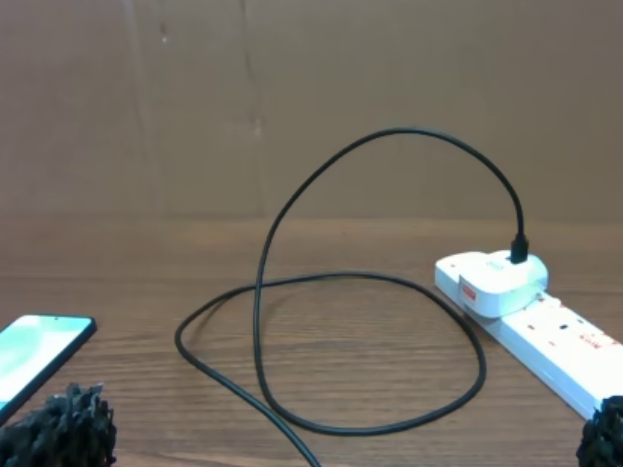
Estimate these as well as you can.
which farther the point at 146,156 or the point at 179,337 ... point at 146,156
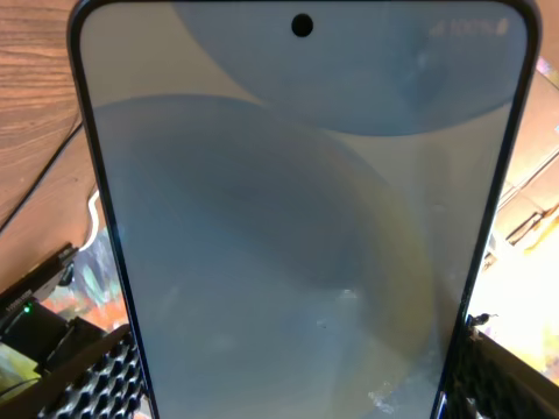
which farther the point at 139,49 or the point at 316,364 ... point at 316,364
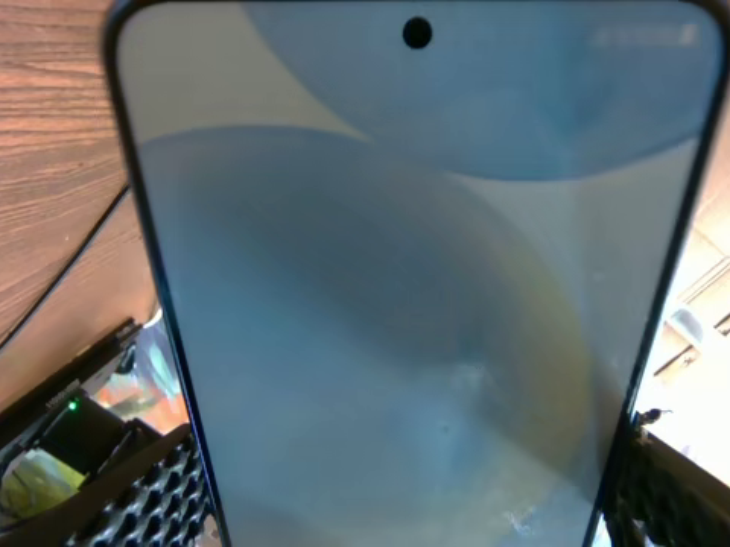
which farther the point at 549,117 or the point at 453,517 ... point at 453,517
